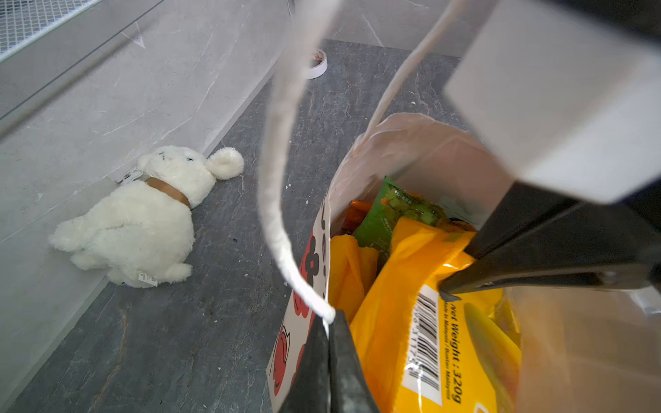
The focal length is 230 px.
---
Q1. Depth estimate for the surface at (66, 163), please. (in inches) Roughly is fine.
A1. 13 inches

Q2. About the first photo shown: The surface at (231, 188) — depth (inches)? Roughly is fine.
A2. 18 inches

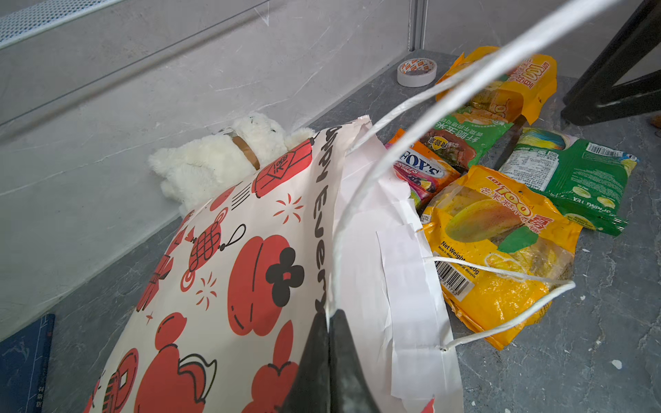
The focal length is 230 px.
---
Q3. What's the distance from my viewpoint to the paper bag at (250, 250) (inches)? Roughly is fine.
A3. 6 inches

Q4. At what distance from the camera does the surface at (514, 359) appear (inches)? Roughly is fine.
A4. 9 inches

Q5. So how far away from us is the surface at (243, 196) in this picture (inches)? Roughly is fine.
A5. 8 inches

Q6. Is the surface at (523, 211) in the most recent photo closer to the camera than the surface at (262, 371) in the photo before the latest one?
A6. yes

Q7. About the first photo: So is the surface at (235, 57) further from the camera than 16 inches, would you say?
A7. yes

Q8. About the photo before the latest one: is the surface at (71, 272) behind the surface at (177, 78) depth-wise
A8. no

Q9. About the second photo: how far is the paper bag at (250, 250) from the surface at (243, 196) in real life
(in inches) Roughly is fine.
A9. 2 inches

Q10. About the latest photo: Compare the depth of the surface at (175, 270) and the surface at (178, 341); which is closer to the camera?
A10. the surface at (178, 341)

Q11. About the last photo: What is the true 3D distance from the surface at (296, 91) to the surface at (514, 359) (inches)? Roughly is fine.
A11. 22 inches

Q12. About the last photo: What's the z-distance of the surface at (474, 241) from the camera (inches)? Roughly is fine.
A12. 10 inches

